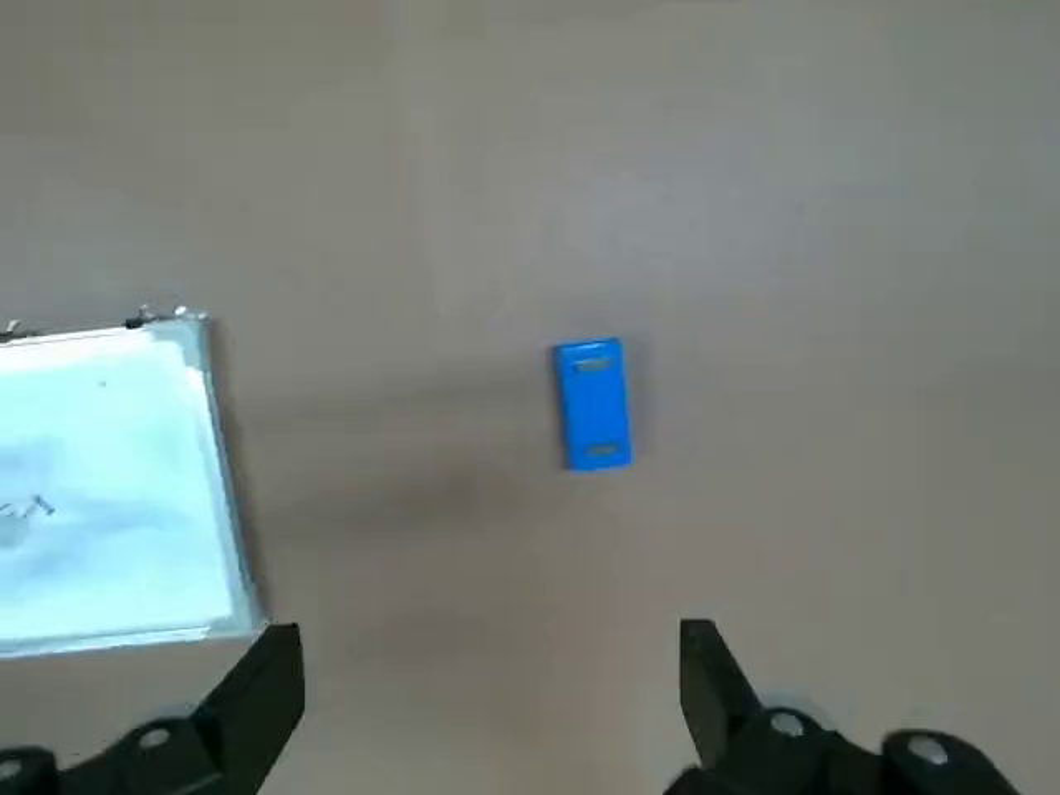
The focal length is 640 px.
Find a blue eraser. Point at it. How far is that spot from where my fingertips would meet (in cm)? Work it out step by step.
Where the fingertips would meet: at (497, 625), depth ≈ 15.6 cm
Blue eraser: at (590, 373), depth ≈ 52.7 cm
Ahead = object depth − fingertip depth = 52.7 − 15.6 = 37.1 cm
Right of the fingertips ≈ 5.6 cm
Down from the fingertips ≈ -7.7 cm
Distance = √(ahead² + right² + down²) = √(37.1² + 5.6² + (-7.7)²) = 38.3 cm
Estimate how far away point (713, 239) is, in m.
0.54
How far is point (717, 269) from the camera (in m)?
0.54
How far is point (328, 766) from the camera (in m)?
0.63
